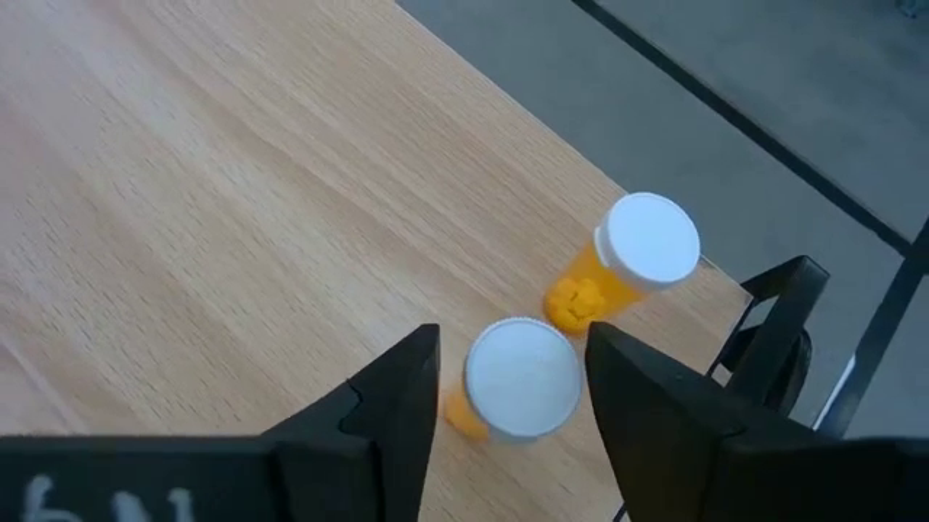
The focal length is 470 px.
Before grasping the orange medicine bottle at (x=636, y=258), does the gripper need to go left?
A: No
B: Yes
A
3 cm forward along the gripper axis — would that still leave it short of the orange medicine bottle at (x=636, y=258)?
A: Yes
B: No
B
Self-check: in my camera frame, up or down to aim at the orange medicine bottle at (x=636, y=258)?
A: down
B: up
B
